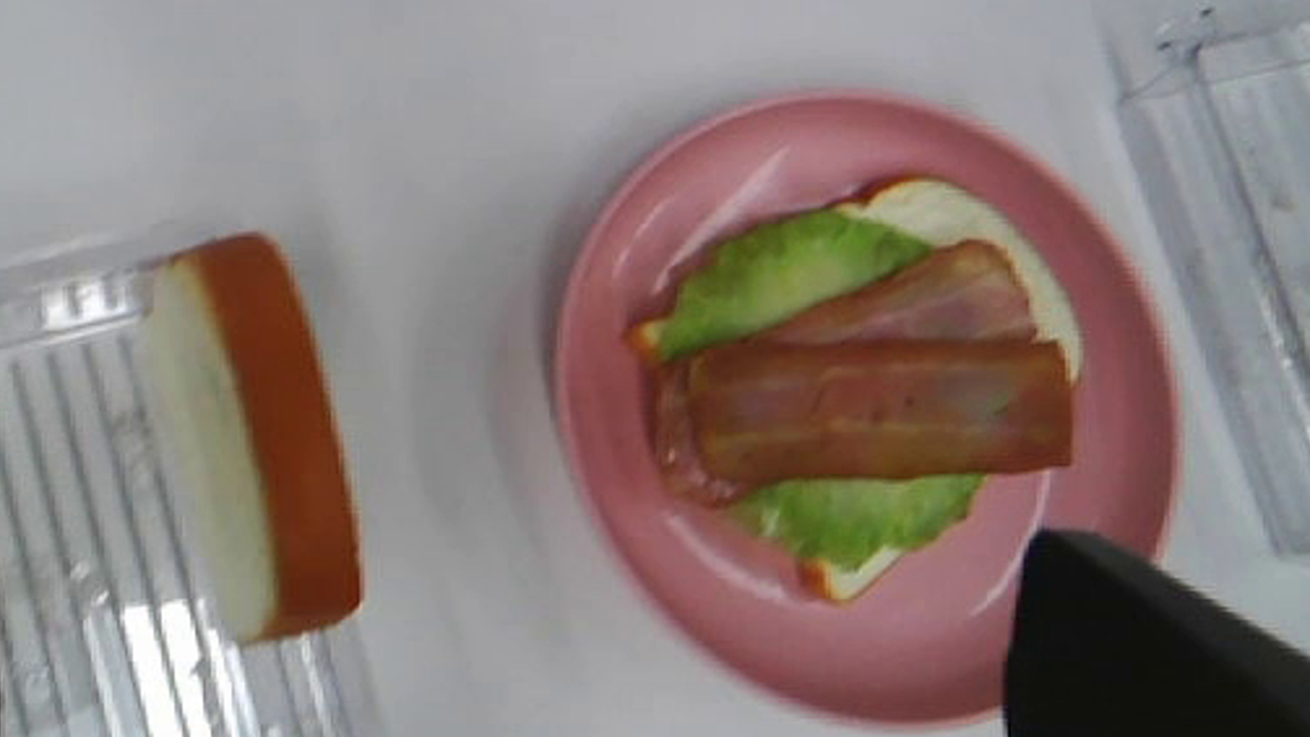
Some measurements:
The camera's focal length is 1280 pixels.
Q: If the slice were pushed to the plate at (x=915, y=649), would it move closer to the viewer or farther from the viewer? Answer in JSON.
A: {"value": "farther"}
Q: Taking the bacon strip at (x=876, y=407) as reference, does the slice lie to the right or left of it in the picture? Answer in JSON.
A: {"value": "left"}
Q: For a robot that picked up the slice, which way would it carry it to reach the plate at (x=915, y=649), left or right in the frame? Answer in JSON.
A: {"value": "right"}
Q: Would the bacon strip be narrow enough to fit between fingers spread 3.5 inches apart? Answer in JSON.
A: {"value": true}
